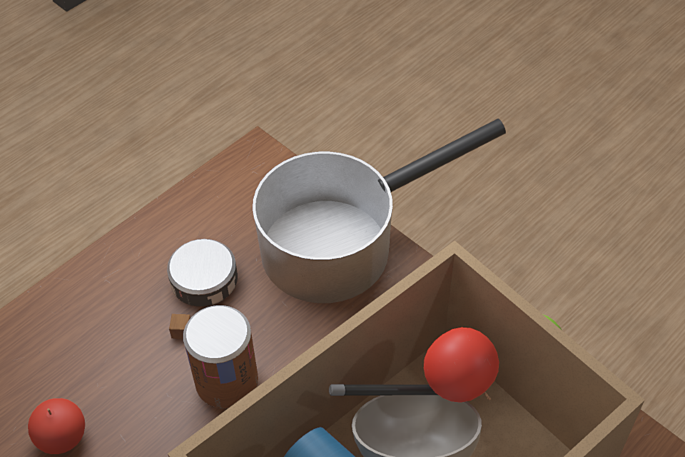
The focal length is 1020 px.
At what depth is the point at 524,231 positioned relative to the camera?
2.139m

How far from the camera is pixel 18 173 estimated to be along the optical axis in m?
2.259

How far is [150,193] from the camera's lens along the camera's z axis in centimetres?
221.9

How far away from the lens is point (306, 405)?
1.082 m

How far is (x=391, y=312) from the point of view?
1084 mm

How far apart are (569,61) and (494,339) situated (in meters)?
1.469

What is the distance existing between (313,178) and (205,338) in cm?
30.7

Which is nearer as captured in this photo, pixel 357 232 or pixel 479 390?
pixel 479 390

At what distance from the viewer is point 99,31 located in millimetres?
2547

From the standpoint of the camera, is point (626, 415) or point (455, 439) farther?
point (455, 439)

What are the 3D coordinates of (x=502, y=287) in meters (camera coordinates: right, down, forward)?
(0.168, 0.062, 1.074)

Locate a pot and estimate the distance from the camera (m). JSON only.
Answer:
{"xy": [337, 218], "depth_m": 1.348}

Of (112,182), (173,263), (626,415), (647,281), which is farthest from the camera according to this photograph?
(112,182)

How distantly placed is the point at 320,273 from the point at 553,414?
0.313m

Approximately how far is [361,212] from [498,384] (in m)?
0.303

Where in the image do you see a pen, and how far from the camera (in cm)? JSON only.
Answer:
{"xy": [381, 390], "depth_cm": 104.8}

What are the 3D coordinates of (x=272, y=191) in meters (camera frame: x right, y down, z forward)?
(-0.089, -0.047, 1.302)

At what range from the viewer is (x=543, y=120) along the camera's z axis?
2.337 m

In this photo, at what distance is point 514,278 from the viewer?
6.778ft
